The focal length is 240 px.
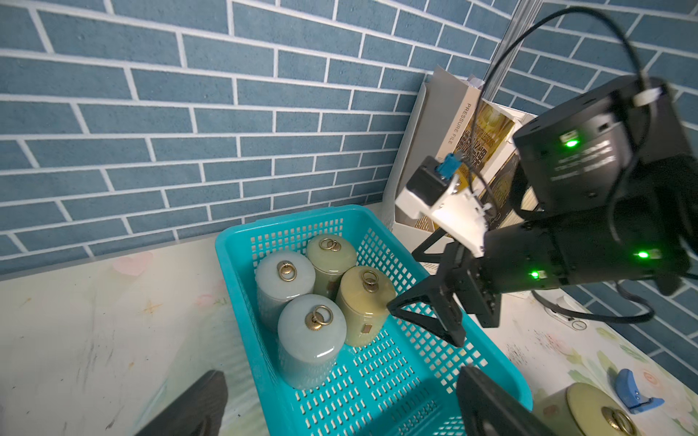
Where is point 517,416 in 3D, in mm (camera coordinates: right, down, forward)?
(48, 46, 66)

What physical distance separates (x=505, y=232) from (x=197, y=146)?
1.428 ft

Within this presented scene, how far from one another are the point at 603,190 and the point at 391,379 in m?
0.310

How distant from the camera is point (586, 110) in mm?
138

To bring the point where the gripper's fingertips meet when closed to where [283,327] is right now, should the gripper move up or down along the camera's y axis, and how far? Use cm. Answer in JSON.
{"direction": "down", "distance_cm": 4.8}

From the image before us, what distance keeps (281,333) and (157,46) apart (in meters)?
0.361

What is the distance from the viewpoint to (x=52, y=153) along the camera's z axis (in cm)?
31.3

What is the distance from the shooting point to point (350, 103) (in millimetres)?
479

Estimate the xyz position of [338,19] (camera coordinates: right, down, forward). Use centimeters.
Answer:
(-0.4, -31.4, 38.1)

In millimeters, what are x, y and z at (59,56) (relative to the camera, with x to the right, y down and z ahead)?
(-312, -185, 270)

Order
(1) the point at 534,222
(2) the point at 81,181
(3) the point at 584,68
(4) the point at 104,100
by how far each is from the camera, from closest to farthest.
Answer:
(1) the point at 534,222
(4) the point at 104,100
(2) the point at 81,181
(3) the point at 584,68

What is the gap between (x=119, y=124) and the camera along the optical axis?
1.079 feet

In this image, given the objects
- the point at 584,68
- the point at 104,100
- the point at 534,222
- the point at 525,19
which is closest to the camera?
the point at 534,222

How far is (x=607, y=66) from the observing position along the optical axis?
0.486 m

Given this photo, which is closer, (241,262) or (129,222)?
(241,262)

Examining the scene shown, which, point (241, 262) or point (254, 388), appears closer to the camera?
point (254, 388)

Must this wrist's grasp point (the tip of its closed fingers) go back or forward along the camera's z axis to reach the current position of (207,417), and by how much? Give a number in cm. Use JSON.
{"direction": "back", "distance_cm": 1.7}

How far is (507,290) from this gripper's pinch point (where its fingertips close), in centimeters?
18.0

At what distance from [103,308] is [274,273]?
0.252 metres

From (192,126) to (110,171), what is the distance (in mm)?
129

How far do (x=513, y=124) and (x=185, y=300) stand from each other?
58.5cm

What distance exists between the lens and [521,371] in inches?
15.97

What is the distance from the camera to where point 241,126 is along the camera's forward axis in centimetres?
40.6

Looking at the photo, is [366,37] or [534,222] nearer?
[534,222]

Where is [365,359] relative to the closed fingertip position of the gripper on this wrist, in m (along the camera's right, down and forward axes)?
(0.035, 0.123, 0.264)

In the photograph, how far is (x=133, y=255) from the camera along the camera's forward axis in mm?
408

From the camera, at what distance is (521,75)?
591 mm
